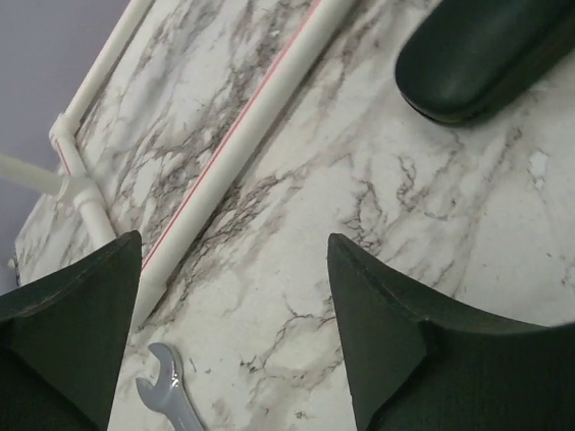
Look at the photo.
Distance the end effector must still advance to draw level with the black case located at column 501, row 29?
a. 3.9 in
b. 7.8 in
a. 3.9 in
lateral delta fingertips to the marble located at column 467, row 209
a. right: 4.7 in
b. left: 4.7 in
a. right: 4.7 in
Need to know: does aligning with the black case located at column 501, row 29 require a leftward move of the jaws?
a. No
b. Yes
a. No
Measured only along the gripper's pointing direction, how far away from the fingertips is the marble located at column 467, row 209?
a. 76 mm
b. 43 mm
b. 43 mm
